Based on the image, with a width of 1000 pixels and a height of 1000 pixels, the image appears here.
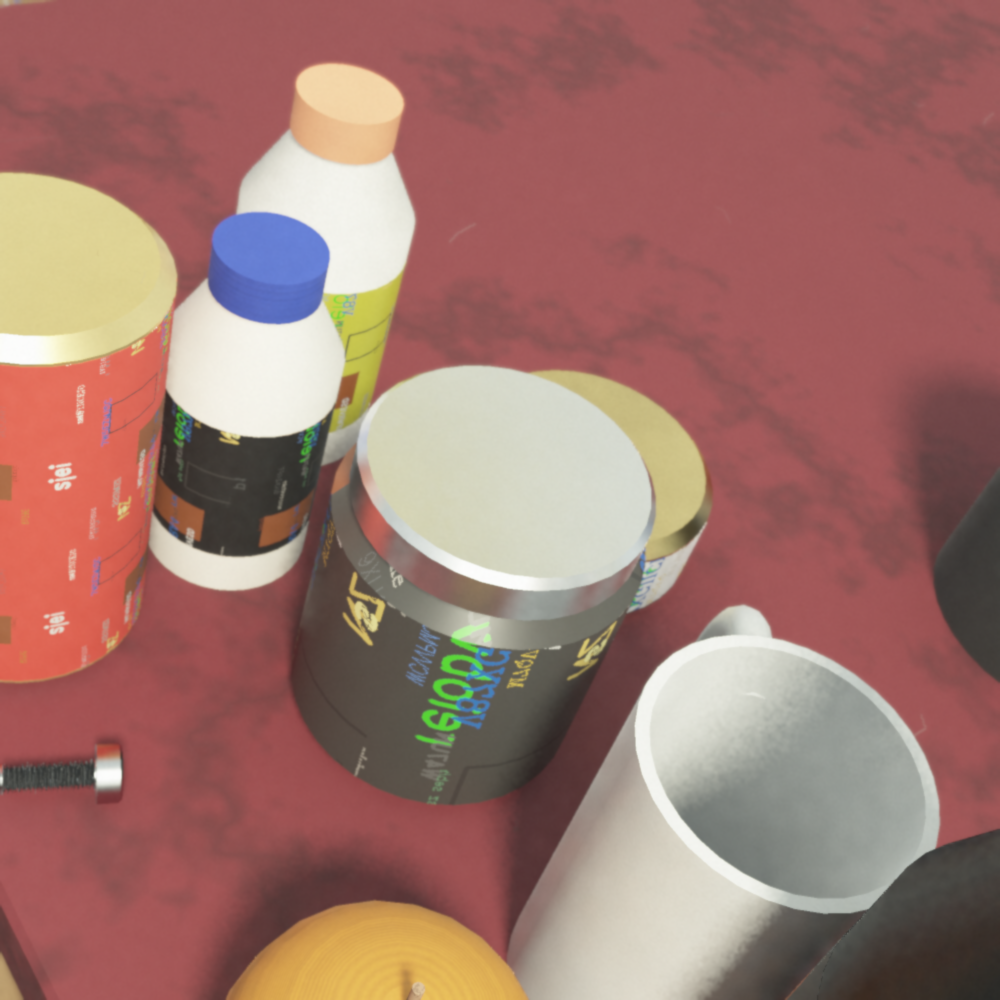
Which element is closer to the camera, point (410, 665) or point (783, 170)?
point (410, 665)

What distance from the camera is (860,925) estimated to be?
0.771 feet

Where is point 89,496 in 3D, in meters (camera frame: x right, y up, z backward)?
(-0.097, 0.001, -0.328)

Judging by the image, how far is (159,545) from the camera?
41.0 centimetres

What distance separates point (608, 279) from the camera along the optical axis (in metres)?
0.572

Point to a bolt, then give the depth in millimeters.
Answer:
[71,775], 348 millimeters

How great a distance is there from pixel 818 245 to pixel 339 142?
31.5cm

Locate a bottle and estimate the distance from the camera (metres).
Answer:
[247,406], 0.360 metres

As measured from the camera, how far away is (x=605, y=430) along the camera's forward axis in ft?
1.170

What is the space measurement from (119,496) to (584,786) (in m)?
0.155

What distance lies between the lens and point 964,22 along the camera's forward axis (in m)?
0.856

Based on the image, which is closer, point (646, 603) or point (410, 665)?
point (410, 665)

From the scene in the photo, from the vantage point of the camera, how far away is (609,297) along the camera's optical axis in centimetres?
56.3

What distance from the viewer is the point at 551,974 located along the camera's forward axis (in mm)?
323

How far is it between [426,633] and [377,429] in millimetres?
51

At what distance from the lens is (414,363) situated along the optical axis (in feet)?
1.656

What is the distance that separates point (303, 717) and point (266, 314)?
11.1cm

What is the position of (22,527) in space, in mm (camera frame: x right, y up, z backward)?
(-112, -6, -326)

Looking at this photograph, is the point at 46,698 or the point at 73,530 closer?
the point at 73,530
